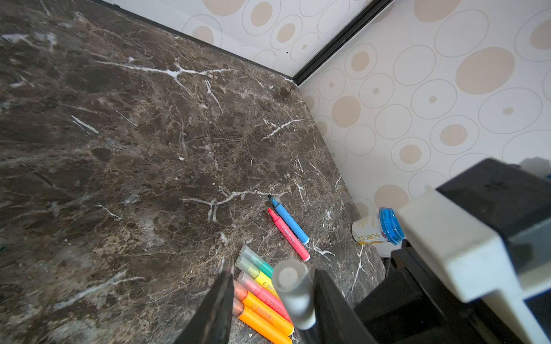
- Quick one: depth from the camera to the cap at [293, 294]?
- 0.081 m
